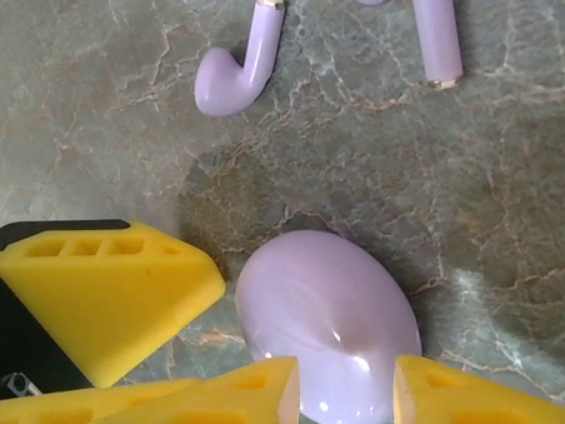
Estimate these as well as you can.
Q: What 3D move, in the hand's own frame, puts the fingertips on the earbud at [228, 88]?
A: Left by 0.027 meters, up by 0.046 meters and forward by 0.041 meters.
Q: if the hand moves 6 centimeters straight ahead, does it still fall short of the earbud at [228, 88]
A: No.
